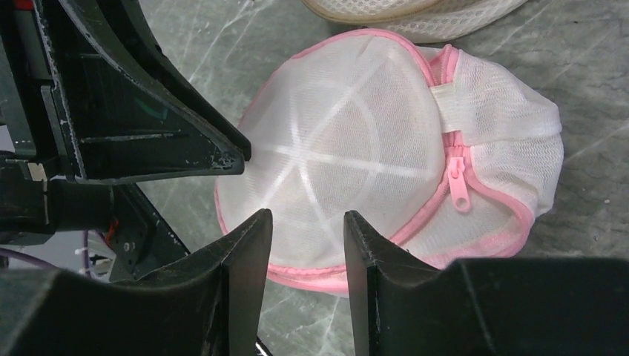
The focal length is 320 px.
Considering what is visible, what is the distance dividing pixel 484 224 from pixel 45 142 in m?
0.213

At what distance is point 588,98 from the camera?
16.2 cm

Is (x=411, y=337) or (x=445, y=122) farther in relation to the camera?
(x=445, y=122)

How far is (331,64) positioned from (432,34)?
66mm

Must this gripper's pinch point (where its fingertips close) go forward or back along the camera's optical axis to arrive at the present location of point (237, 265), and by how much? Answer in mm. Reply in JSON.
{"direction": "back", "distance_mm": 61}

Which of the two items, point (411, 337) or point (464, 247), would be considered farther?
point (464, 247)

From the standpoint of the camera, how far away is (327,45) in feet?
0.657

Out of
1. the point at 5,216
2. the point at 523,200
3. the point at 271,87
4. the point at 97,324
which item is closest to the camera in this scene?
the point at 97,324

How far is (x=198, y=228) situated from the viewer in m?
0.326

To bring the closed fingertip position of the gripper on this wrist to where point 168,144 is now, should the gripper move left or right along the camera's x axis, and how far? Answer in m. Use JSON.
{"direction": "left", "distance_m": 0.076}

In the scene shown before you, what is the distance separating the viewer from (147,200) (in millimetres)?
383

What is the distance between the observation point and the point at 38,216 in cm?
32.1

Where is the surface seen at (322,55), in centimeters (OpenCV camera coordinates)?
(0.1, -7.4, 19.8)

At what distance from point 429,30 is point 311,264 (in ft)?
0.519

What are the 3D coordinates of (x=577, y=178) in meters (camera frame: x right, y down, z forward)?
(0.131, 0.001, 0.162)

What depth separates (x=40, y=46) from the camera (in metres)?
0.137

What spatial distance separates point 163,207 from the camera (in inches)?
14.29

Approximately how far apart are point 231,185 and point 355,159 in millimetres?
90

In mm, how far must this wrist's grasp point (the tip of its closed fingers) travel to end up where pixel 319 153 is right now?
43

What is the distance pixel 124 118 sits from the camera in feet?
0.528

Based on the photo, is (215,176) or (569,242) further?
(215,176)

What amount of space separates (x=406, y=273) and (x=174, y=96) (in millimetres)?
163

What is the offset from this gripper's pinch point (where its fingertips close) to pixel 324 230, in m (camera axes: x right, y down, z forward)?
(0.008, 0.012, 0.034)

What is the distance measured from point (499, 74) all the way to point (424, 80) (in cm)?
3.3

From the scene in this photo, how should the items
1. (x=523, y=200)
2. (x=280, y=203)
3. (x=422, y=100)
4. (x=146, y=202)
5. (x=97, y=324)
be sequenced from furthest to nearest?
(x=146, y=202)
(x=280, y=203)
(x=422, y=100)
(x=523, y=200)
(x=97, y=324)

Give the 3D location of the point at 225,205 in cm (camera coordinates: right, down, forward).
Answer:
(-6.5, 1.9, 21.8)

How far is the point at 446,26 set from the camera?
0.189 m
